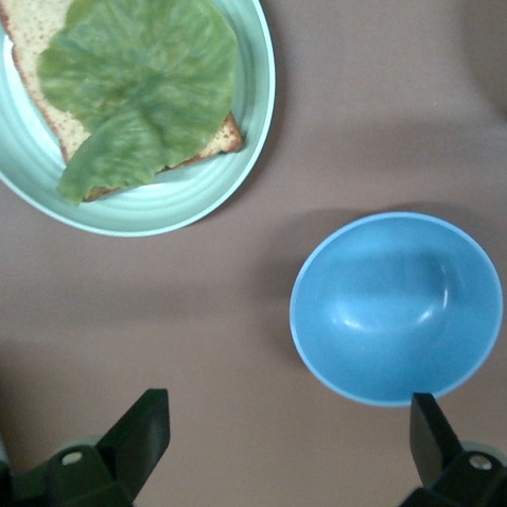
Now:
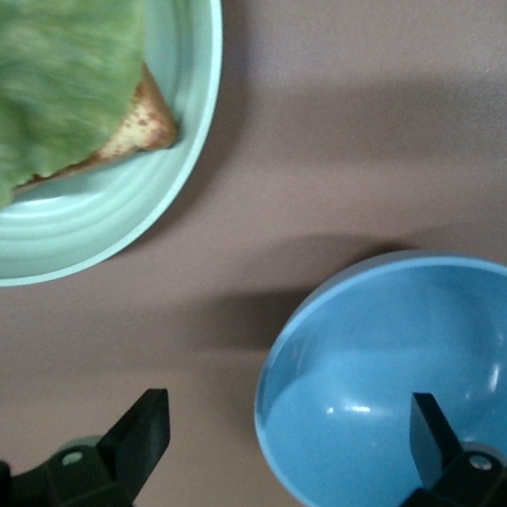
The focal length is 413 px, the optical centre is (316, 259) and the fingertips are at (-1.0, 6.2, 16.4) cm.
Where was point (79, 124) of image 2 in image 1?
[189, 137]
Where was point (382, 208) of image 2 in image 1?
[370, 192]
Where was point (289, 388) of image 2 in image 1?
[310, 306]
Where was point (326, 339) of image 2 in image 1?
[333, 274]
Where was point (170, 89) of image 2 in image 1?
[239, 117]
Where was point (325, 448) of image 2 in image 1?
[333, 346]
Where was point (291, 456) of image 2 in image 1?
[311, 348]
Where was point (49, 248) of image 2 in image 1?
[157, 215]
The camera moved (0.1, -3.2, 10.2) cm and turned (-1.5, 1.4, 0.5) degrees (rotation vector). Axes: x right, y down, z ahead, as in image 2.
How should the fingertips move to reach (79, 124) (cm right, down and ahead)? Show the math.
Same point in image 1: (189, 137)
Lens distortion: small
Corrected for the turn = (189, 137) rotated by (1.5, -1.4, -0.5) degrees = (176, 125)
Disparity in x = 176 − 79 = 97 px
Pixels from centre = 176 − 316 = -140 px
Depth = (focal length × move right − pixels from centre × move ahead) / disparity = (413 × 0.1 − (-140) × 10.2) / 97 = (41.3 − (-1428)) / 97 = 1469.3 / 97 = 15.1 cm
Right of the camera = (x − centre x) × depth / focal length = (79 − 316) × 15.1 / 413 = -8.7 cm
Down from the camera = (y − centre y) × depth / focal length = (124 − 259) × 15.1 / 413 = -4.9 cm
From the fingertips = (right, down, depth) − fingertips = (-8.7, -4.9, 15.1) − (-1.0, 6.2, 16.4) = (-7.7, -11.1, -1.3) cm
Between the fingers? no
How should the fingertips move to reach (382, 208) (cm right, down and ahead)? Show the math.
Same point in image 1: (370, 192)
Lens distortion: small
Corrected for the turn = (370, 192) rotated by (1.5, -1.4, -0.5) degrees = (359, 181)
Disparity in y = 181 − 208 = -27 px
Pixels from centre = 181 − 259 = -78 px
Depth = (focal length × move down − pixels from centre × move ahead) / disparity = (413 × (-3.2) − (-78) × 10.2) / (-27) = (-1321.6 − (-795.6)) / (-27) = -526 / (-27) = 19.5 cm
Right of the camera = (x − centre x) × depth / focal length = (382 − 316) × 19.5 / 413 = 3.1 cm
Down from the camera = (y − centre y) × depth / focal length = (208 − 259) × 19.5 / 413 = -2.4 cm
From the fingertips = (right, down, depth) − fingertips = (3.1, -2.4, 19.5) − (-1.0, 6.2, 16.4) = (4.1, -8.6, 3.1) cm
Between the fingers? no
